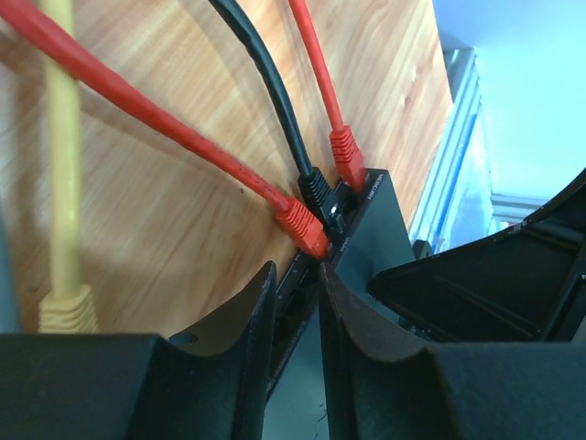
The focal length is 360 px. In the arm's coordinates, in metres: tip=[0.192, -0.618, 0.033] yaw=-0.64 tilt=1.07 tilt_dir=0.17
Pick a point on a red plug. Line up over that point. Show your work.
Red plug: pixel (305, 227)
Spot straight below the gripper: (264, 263)
Offset right in the image ≈ 0.008 m
Offset up in the image ≈ 0.017 m
Image right, in the arm's axes = (cos(yaw), sin(yaw)) = (cos(-0.64), sin(-0.64)) = (0.802, -0.597)
Image up, in the arm's axes = (-sin(yaw), cos(yaw)) = (0.597, 0.802)
Move = offset right × image right + offset up × image up = 0.008 × (0.802, -0.597) + 0.017 × (0.597, 0.802) = (0.017, 0.009) m
New position = tip + move = (0.192, -0.618) + (0.017, 0.009) = (0.209, -0.609) m
Distance to move = √(0.017² + 0.009²) = 0.019 m
Lined up already (within 0.02 m)? 0.019 < 0.02, so yes
